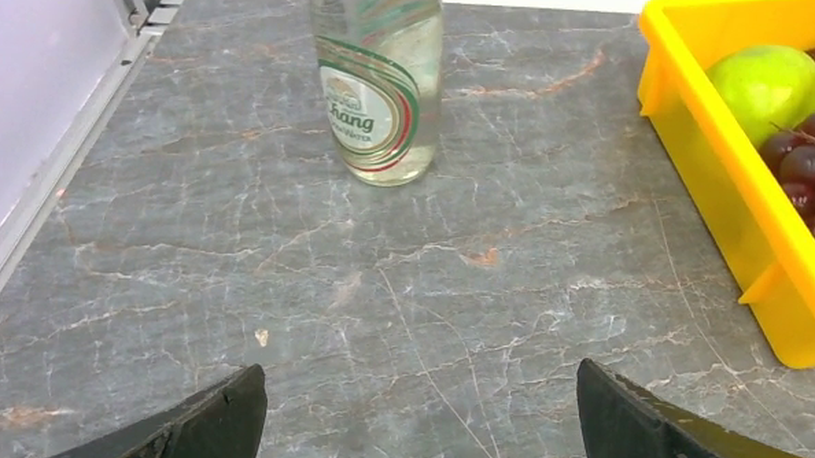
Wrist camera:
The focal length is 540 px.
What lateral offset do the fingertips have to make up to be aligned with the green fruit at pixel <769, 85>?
right 18.5 cm

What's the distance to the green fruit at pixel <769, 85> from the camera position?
28.3 cm

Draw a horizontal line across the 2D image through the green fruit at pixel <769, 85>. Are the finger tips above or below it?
below

